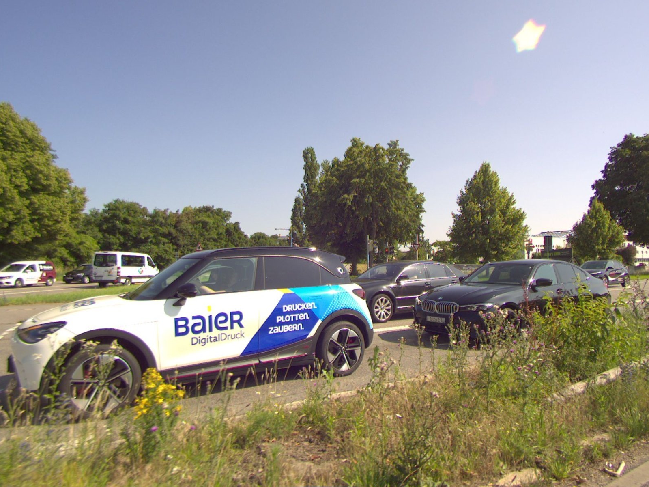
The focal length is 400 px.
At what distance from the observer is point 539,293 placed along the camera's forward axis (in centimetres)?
482

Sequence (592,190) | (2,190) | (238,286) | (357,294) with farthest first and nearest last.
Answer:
(592,190) > (2,190) > (357,294) > (238,286)

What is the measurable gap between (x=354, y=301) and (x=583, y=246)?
153ft

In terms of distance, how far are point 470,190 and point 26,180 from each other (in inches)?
1595

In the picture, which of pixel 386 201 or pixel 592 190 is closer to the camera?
pixel 386 201

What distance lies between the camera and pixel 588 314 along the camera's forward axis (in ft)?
14.8

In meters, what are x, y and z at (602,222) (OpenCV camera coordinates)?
(29.18, -2.15, 42.18)

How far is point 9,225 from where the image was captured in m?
33.9

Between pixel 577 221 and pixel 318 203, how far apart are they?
28.4m

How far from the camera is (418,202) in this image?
40667 millimetres

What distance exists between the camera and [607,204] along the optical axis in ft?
168

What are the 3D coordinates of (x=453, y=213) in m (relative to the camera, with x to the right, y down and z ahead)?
(12.70, -2.81, 39.53)

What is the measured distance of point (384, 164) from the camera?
36457 mm

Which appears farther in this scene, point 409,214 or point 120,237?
point 120,237

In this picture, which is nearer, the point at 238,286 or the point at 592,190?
the point at 238,286

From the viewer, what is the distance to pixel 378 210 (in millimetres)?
37004

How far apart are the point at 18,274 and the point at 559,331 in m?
32.0

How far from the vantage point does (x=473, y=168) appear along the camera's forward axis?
3921 cm

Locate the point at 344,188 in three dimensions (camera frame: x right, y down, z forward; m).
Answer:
(1.96, -5.21, 39.57)

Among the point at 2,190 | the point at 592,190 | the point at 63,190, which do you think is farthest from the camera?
the point at 592,190

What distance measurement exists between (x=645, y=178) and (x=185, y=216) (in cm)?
7283

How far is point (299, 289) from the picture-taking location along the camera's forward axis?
490cm

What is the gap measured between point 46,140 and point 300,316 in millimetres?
41399
